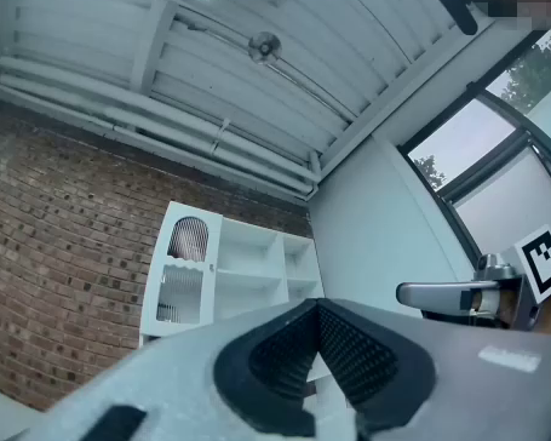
please estimate depth for the surface at x=274, y=171
Use m. Answer: Somewhere near 1.59 m.
please estimate depth for the surface at x=455, y=275
Use m. Answer: Somewhere near 0.68 m.
please estimate depth for the surface at x=339, y=158
Use m. Answer: Somewhere near 1.68 m.
please estimate depth for the surface at x=408, y=124
Use m. Answer: Somewhere near 1.24 m.
please estimate depth for the surface at x=218, y=304
Use m. Answer: Somewhere near 1.05 m.
please estimate depth for the surface at x=189, y=252
Use m. Answer: Somewhere near 0.88 m.
